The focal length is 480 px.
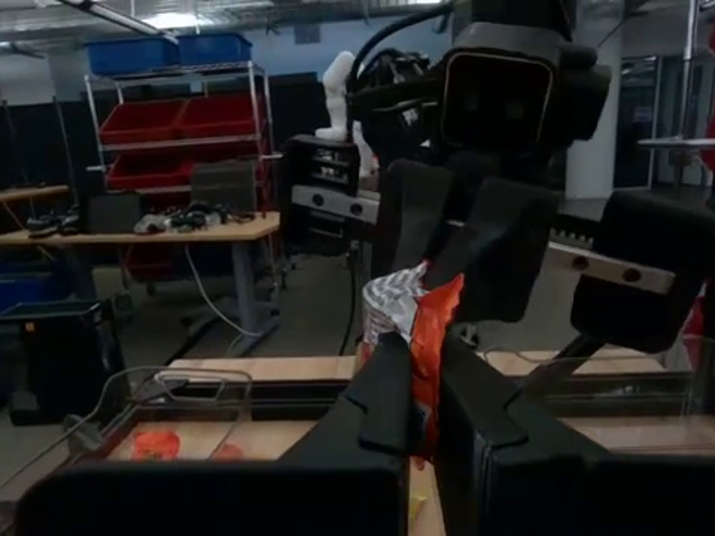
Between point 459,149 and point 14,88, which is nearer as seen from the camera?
point 459,149

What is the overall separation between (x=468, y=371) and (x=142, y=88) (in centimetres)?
399.4

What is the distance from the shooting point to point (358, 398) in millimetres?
73

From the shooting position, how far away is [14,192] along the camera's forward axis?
3.140 m

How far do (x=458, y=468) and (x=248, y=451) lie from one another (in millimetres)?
531

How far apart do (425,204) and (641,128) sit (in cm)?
538.5

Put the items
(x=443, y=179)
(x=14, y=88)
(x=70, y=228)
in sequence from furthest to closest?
(x=14, y=88) → (x=70, y=228) → (x=443, y=179)

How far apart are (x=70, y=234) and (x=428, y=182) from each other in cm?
297.7

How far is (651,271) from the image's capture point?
0.600ft

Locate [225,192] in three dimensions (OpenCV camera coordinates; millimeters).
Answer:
(-822, -468, 3017)

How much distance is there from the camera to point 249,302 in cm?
290.8

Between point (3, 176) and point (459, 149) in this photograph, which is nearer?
point (459, 149)

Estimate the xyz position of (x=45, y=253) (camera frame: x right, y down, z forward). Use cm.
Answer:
(-190.1, -8.5, 293.2)

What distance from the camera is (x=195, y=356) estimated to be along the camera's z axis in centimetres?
270.8

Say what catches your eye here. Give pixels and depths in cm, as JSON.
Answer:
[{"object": "orange candy wrapper", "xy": [432, 350], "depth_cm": 9.0}]

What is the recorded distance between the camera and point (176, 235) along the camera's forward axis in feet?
8.047

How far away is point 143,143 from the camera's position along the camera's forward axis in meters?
3.313

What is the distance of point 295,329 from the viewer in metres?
2.956
